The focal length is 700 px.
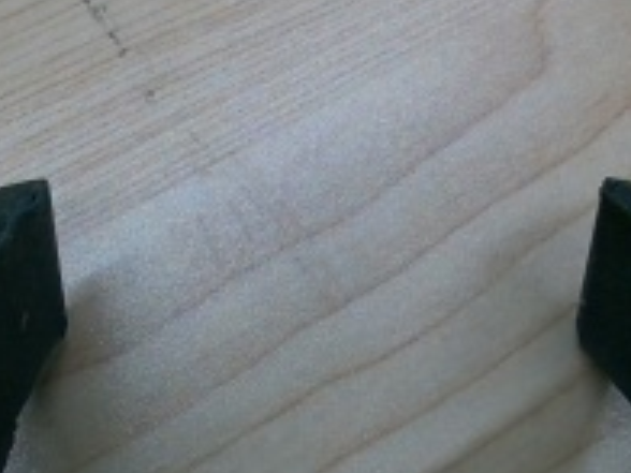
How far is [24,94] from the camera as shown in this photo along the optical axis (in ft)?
0.386

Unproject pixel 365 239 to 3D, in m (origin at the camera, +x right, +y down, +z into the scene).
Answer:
(0.008, 0.001, 0.110)

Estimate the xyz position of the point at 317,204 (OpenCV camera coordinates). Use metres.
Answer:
(0.000, -0.005, 0.112)

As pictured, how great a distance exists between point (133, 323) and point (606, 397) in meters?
0.069

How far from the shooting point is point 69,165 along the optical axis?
0.113 meters

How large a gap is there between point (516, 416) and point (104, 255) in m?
0.065

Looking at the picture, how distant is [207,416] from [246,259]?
0.97 inches

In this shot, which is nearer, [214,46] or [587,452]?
[587,452]

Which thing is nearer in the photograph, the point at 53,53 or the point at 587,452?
the point at 587,452

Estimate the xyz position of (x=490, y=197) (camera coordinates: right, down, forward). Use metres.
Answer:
(0.028, -0.006, 0.115)

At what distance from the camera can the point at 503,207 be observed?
4.49 inches

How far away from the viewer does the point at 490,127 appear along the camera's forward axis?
120 mm

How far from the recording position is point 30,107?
0.116m

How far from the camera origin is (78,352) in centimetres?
10.0

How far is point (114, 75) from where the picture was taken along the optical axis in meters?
0.120

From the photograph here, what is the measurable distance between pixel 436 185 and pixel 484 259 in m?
0.014

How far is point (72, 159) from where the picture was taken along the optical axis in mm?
113

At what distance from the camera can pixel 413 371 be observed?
0.334ft

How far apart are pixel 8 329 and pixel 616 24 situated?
0.382ft

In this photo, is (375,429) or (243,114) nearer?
(375,429)

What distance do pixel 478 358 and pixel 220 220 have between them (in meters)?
0.044
